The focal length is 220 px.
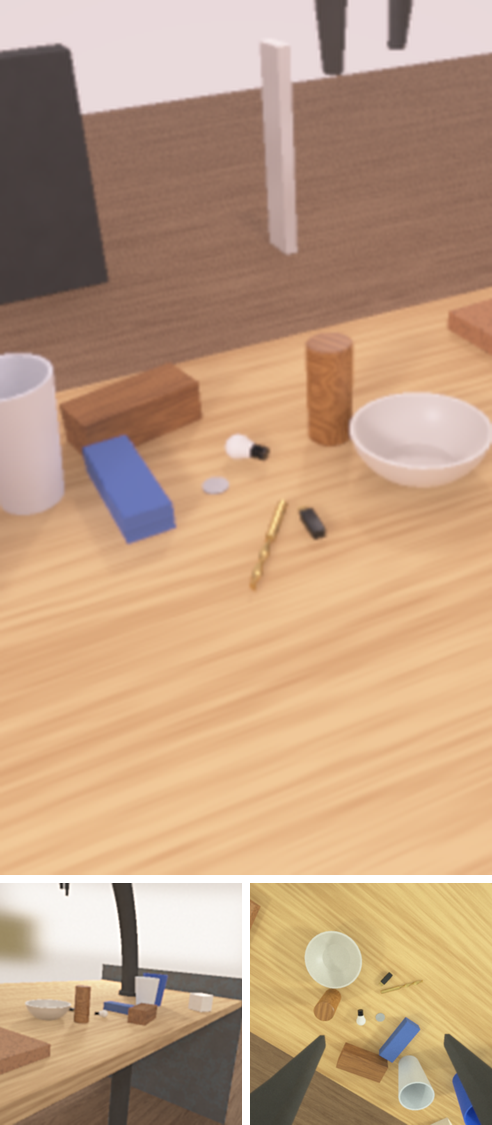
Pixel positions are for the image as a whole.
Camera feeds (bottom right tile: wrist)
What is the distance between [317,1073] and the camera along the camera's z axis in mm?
1313

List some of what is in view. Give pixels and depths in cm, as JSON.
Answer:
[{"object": "bowl", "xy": [333, 959], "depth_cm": 42.1}, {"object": "coin", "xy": [380, 1017], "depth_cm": 46.4}, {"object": "cup", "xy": [415, 1091], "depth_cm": 45.9}, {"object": "plug", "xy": [385, 978], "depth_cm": 42.8}, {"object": "block", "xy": [399, 1039], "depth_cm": 45.7}, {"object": "bulb", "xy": [360, 1017], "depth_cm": 44.9}]

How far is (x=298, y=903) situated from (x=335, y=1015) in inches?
8.86

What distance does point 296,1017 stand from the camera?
46.9cm

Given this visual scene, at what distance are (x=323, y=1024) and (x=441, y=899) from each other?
1.111 ft

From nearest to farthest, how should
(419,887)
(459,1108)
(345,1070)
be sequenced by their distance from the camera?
(419,887) → (345,1070) → (459,1108)

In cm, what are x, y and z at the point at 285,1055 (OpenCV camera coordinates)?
(-49.3, 29.7, 127.1)

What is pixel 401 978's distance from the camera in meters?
0.436

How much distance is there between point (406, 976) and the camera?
17.09 inches

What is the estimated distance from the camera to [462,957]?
0.419m

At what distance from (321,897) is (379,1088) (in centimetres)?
43.6

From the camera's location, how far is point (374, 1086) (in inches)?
20.92

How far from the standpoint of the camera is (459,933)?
40.3cm

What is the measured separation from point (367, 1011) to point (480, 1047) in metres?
0.273

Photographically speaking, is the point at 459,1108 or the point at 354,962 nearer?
the point at 354,962

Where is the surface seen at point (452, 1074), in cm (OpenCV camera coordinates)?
(19.8, 17.1, 51.6)

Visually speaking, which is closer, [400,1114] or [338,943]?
[338,943]

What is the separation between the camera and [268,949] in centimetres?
42.0
